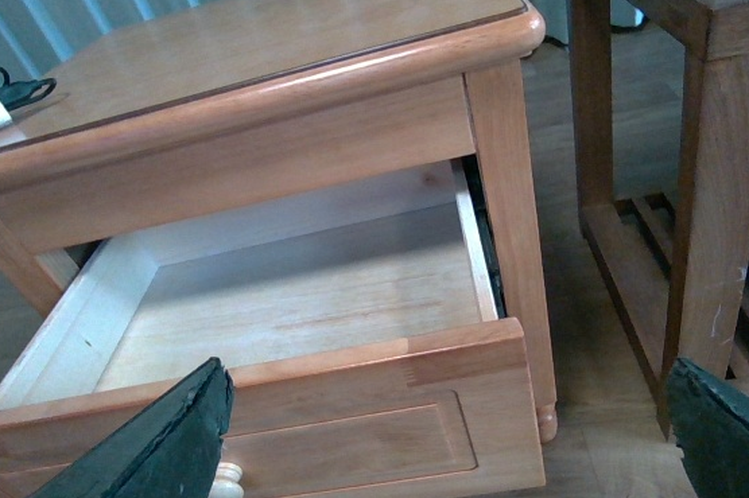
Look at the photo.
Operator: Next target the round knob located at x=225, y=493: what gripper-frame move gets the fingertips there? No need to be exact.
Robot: 10 centimetres left / 20 centimetres down / 12 centimetres forward
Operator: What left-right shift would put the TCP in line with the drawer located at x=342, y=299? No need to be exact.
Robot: 5 centimetres left
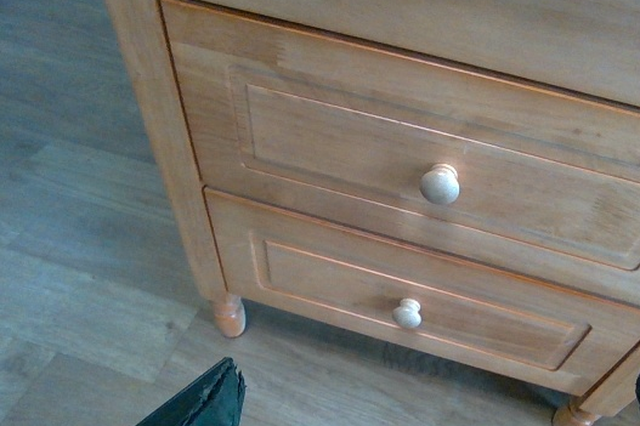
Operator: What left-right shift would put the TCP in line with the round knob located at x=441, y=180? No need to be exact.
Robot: 2 centimetres right
